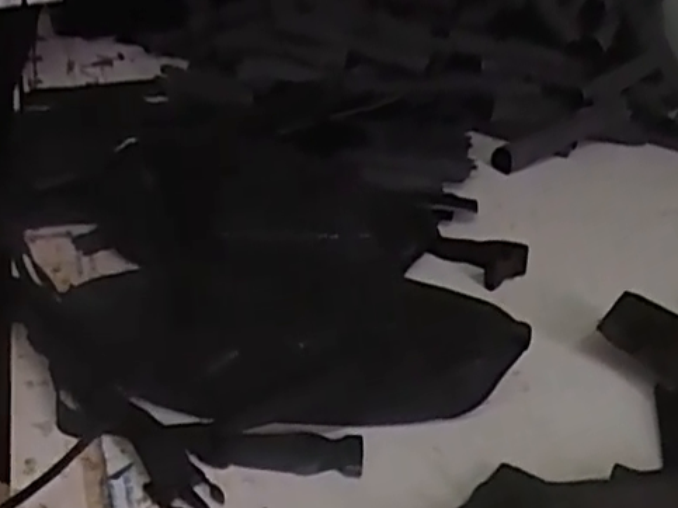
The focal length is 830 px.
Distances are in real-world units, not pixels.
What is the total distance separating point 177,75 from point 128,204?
1.014 ft

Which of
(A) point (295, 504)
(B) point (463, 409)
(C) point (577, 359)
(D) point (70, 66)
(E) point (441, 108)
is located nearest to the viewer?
(A) point (295, 504)

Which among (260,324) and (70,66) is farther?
(70,66)

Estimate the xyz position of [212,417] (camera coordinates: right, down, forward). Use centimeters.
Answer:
(-7.7, 9.9, 51.5)

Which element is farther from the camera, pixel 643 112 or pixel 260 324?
pixel 643 112

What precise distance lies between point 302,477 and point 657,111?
0.701 metres

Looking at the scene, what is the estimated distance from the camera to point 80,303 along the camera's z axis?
1.830 feet

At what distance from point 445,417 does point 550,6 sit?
0.686 m

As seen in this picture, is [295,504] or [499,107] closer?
[295,504]

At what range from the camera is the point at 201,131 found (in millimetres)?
831

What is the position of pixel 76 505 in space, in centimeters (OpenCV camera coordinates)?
(-14.5, 13.9, 47.3)

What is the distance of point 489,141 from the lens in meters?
0.904

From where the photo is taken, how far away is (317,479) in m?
0.494

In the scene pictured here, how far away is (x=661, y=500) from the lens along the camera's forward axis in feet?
1.432

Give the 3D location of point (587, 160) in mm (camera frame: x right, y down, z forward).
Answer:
(279, -105, 924)

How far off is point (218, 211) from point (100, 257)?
14.5cm

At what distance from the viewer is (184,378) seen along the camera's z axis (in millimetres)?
526

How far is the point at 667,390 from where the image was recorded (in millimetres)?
559

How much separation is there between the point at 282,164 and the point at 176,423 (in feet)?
1.091

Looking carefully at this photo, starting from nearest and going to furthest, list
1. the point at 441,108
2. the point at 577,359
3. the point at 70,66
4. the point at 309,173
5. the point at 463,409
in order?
the point at 463,409 → the point at 577,359 → the point at 309,173 → the point at 441,108 → the point at 70,66

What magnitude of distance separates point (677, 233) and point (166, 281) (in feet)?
1.717

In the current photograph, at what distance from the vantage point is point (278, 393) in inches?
19.86

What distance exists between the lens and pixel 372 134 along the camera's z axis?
2.703ft
